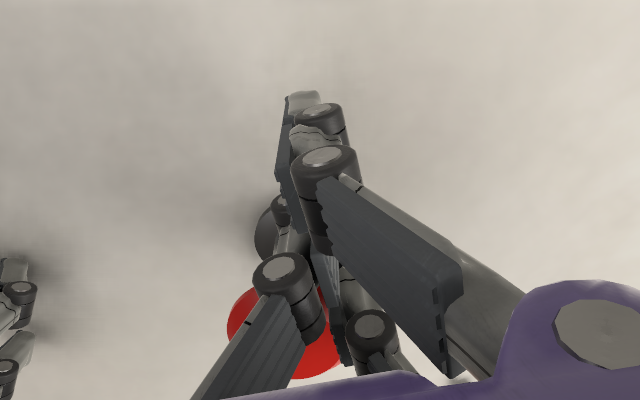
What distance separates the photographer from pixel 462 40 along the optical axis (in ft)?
0.556

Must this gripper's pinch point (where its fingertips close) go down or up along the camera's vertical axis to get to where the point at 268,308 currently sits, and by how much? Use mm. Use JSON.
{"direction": "down", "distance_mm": 26}

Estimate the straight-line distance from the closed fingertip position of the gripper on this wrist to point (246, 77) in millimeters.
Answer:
72

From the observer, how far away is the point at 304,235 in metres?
0.109

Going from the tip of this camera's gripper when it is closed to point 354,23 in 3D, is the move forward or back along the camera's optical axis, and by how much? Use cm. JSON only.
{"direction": "forward", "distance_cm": 1.9}

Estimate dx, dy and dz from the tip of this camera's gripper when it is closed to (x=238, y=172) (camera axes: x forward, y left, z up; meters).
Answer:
(0.054, 0.044, 0.013)

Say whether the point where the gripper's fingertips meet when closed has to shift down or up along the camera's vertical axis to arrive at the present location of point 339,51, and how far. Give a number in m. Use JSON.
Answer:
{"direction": "up", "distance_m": 0.066}

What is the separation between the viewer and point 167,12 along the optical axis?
16.3 cm

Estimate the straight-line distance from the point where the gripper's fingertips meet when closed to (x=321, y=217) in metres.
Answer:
0.067

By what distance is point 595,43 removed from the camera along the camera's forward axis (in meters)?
0.171

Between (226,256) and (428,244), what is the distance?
19.4 centimetres

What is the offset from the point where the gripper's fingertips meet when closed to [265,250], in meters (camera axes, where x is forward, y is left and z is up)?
(0.070, 0.032, -0.031)

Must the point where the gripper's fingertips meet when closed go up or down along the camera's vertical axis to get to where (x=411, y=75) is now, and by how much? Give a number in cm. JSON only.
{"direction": "up", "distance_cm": 5.7}

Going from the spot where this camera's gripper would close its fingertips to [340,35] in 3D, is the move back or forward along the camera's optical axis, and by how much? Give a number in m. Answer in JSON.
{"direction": "forward", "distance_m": 0.021}

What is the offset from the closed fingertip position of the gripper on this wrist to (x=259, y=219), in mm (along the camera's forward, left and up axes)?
(65, 34, -13)

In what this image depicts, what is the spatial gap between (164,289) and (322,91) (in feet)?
0.526

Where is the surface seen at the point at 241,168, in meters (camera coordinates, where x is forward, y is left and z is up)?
(0.199, 0.042, 0.017)

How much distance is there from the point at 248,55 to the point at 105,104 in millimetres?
75

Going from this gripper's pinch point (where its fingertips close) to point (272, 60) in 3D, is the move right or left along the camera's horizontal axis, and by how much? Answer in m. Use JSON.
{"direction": "left", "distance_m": 0.022}

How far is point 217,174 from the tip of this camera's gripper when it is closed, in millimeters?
78
